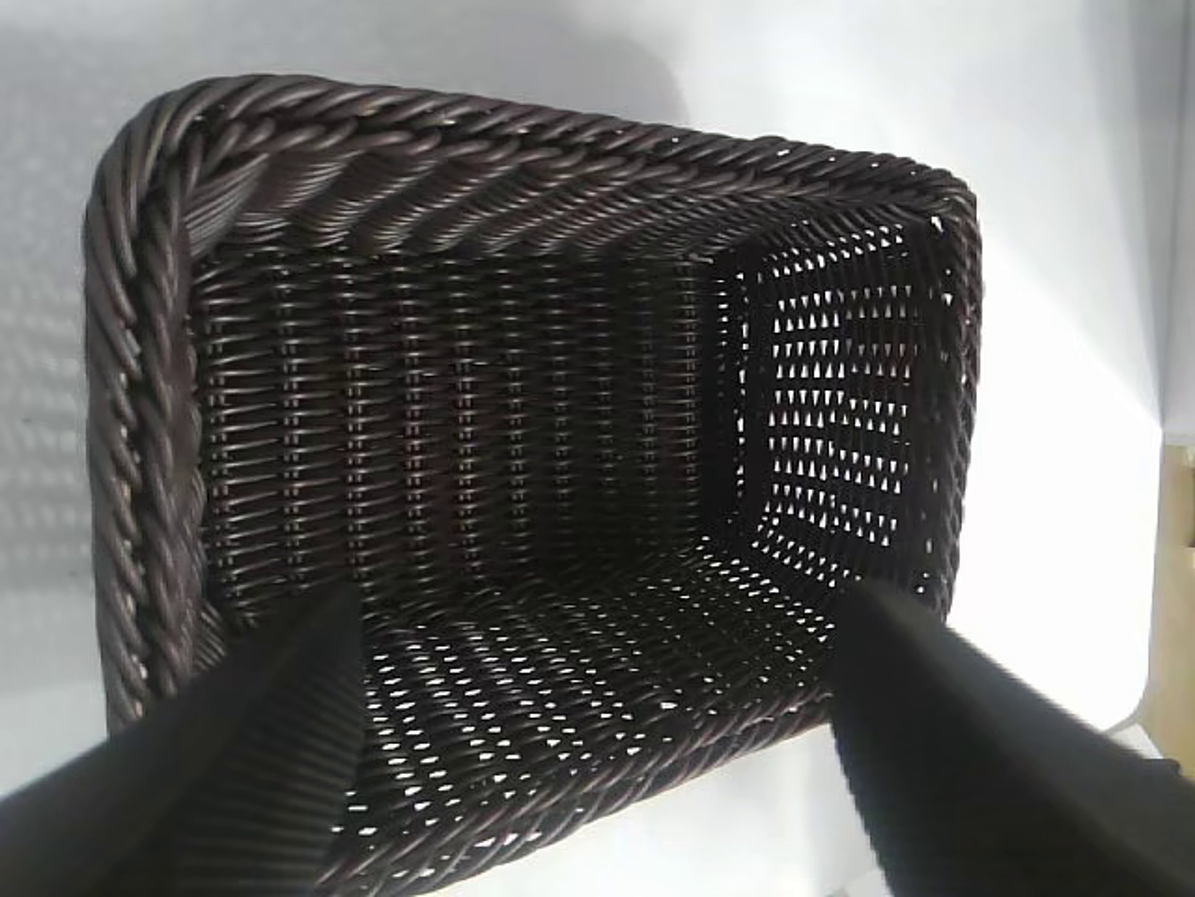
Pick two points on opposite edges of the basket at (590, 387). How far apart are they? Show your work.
Physical size ≈ 18.0 cm
Opposite edges: (532, 107), (532, 849)
Size in pixels = 849 - 107 = 742 px
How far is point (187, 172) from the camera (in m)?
0.18
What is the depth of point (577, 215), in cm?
28.2
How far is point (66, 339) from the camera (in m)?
0.26
